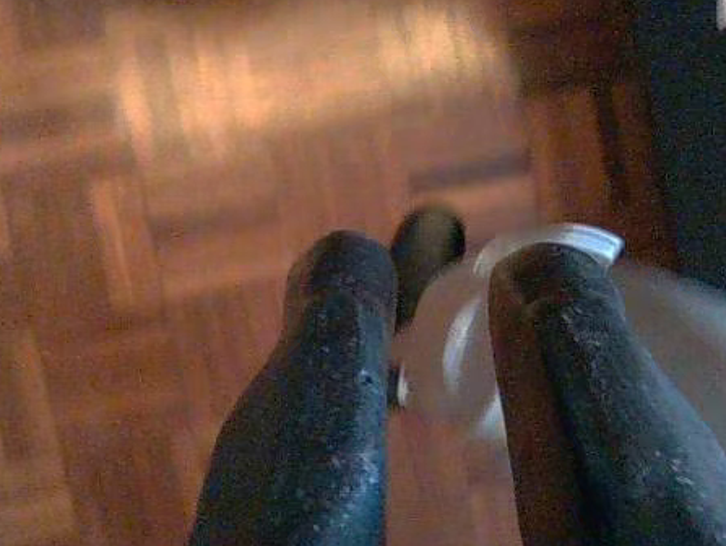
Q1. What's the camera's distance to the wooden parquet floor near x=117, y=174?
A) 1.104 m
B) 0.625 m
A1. B)

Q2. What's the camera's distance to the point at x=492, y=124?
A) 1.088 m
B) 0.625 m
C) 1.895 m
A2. B)

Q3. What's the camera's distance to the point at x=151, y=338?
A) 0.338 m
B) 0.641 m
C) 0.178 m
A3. B)

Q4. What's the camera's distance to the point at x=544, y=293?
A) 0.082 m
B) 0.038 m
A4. A)

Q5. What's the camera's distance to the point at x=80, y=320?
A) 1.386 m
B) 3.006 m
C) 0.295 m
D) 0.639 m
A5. D)

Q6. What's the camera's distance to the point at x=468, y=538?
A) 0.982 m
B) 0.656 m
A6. B)

